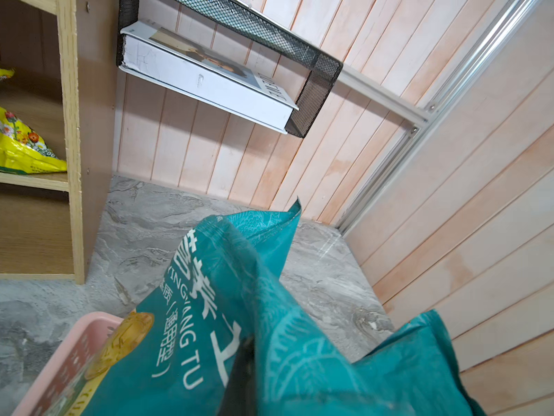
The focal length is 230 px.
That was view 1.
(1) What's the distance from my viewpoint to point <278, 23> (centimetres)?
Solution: 44.6 cm
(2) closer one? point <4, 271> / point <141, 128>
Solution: point <4, 271>
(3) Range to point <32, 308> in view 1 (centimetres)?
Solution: 26.5 cm
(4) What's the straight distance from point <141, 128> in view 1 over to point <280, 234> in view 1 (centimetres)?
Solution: 44.8 cm
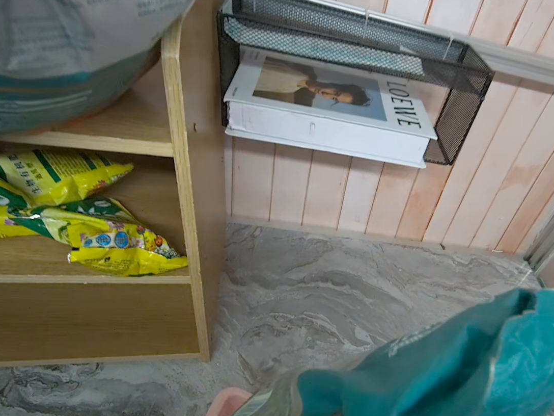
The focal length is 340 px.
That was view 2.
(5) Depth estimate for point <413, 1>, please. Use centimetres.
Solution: 46.9 cm
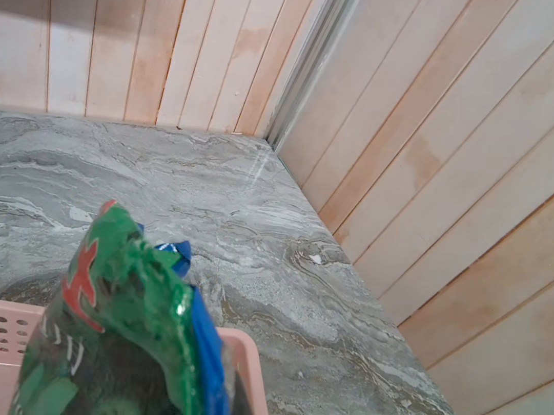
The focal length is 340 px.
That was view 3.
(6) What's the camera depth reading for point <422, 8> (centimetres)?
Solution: 57.1 cm
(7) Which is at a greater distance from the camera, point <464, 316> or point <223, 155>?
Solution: point <223, 155>
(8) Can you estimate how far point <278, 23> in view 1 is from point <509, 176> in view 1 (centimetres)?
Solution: 53.8 cm
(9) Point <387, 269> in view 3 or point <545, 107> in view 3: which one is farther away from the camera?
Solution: point <387, 269> in view 3
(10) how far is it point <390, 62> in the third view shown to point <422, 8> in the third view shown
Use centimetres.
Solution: 8.2 cm
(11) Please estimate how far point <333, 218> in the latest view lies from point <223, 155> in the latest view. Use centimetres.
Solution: 24.8 cm
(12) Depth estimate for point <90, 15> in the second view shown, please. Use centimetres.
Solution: 18.8 cm
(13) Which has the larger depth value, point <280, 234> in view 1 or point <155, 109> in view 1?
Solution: point <155, 109> in view 1
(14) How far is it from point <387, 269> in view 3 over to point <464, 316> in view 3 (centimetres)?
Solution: 12.4 cm
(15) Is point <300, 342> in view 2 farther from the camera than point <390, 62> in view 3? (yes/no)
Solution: no
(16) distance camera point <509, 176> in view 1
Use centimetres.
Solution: 51.5 cm
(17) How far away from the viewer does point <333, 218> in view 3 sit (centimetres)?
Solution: 71.2 cm
